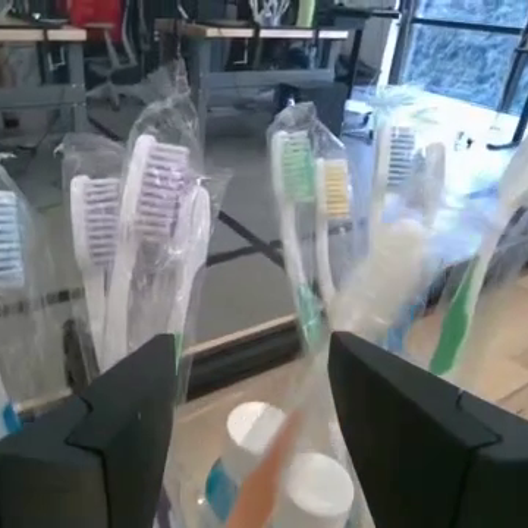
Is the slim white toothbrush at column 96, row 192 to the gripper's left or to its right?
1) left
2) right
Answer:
1
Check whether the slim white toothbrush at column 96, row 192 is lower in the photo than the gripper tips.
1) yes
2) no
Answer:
2
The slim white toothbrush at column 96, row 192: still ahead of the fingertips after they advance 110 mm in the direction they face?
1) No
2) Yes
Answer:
1
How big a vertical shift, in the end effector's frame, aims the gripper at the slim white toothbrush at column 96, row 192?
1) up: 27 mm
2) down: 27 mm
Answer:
1
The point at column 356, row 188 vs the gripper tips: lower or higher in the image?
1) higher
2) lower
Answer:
1
